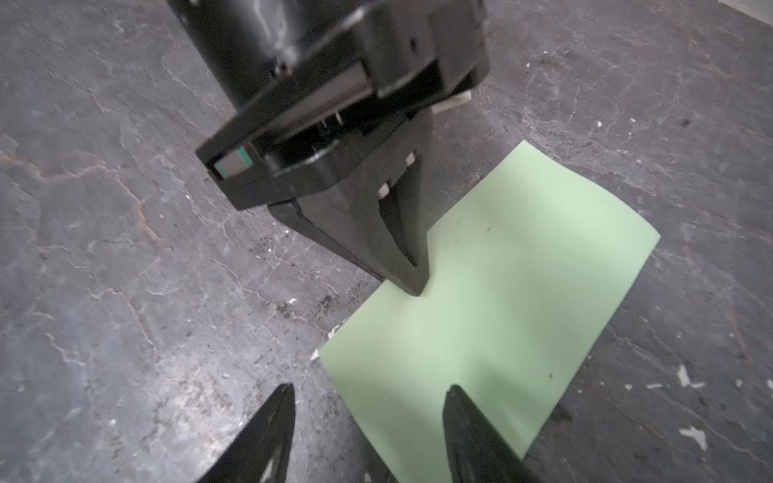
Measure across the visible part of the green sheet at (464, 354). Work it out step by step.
Physical span ≈ 20.2 cm
Edges: (377, 451), (611, 194)
Span in the image = sqrt((611 - 377)^2 + (451 - 194)^2) = 348 px
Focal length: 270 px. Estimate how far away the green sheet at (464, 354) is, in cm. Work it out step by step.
Distance = focal length * physical span / span in the image = 270 * 20.2 / 348 = 15.7 cm
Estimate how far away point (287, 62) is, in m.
0.068
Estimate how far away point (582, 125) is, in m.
0.201
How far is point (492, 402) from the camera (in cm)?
13.2
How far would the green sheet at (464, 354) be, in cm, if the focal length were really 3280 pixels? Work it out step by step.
Distance = focal length * physical span / span in the image = 3280 * 20.2 / 348 = 190.4 cm
